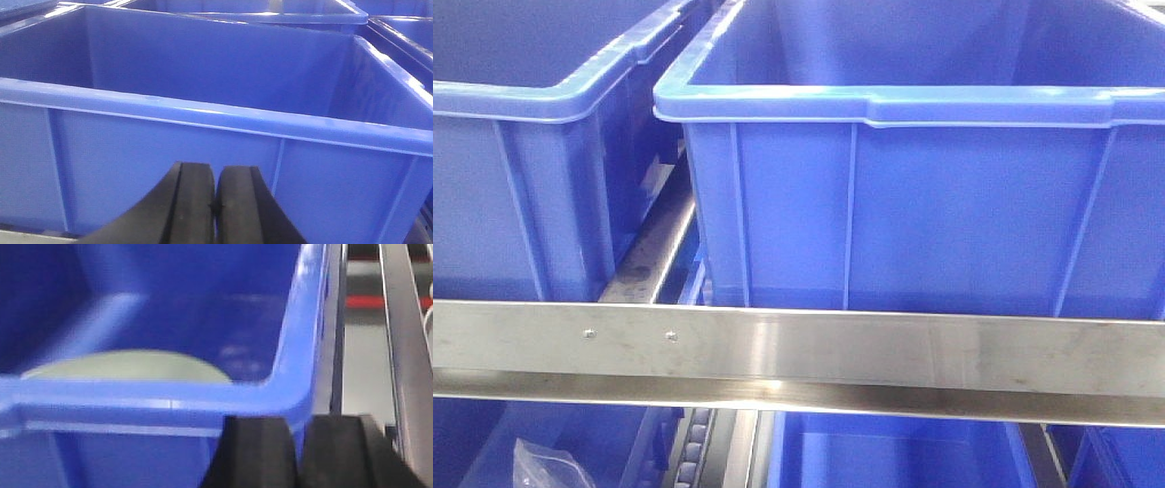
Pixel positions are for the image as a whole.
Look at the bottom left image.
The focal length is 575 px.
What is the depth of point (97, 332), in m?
0.642
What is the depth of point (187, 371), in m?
0.495
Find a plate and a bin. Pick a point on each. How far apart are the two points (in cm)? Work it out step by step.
Plate: at (123, 368), depth ≈ 50.5 cm
Bin: at (101, 388), depth ≈ 24.5 cm
Difference in the image plane ≈ 7.3 cm
Depth difference = 50.5 − 24.5 = 26.0 cm
Straight-line distance = √(difference in the image plane² + depth difference²) = √(7.3² + 26.0²) = 27.0 cm
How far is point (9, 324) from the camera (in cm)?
59.8
